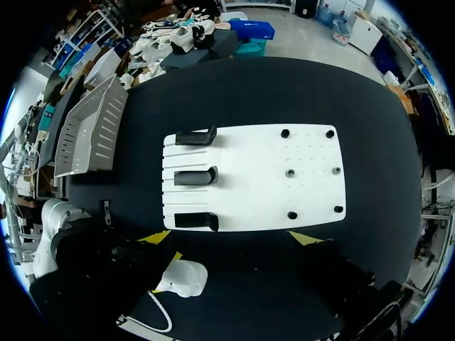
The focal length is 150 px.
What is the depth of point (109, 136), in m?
0.246
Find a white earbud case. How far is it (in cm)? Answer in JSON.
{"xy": [183, 278], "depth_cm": 9.5}
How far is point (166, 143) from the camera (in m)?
0.238
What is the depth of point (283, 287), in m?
0.195
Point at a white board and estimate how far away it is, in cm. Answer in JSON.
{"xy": [284, 192], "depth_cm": 20.4}
